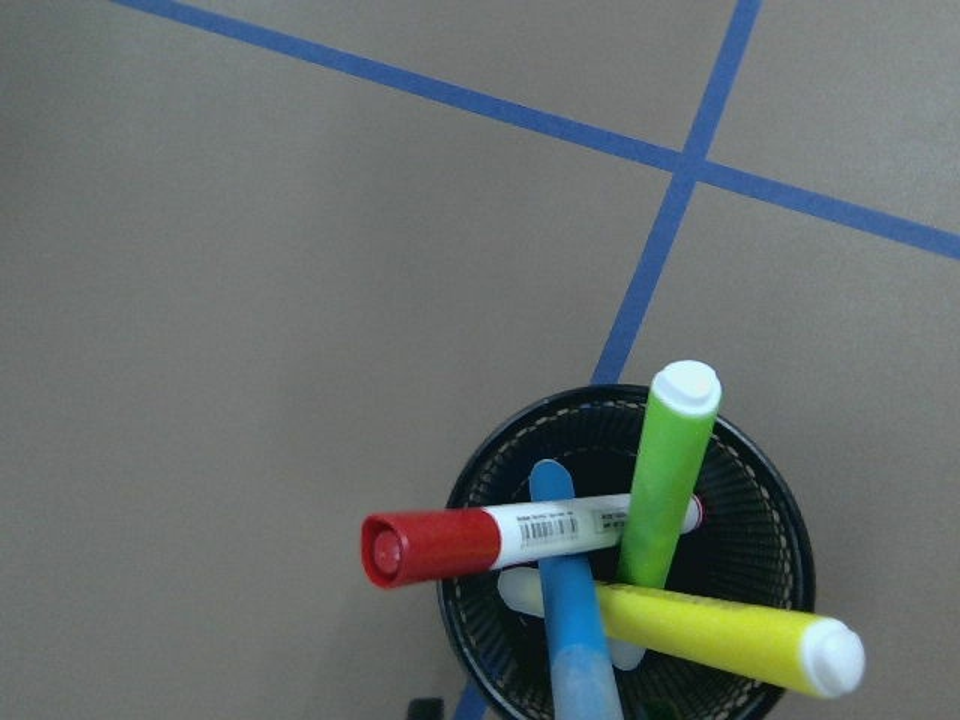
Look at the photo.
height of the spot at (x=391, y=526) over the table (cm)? 12.4cm.
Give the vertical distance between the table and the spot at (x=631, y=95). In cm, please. 0.0cm.
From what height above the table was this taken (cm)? 27.2cm.
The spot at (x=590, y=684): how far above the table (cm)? 9.8cm.
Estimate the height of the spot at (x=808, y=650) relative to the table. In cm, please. 11.7cm.
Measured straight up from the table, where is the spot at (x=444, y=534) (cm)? 11.6cm.
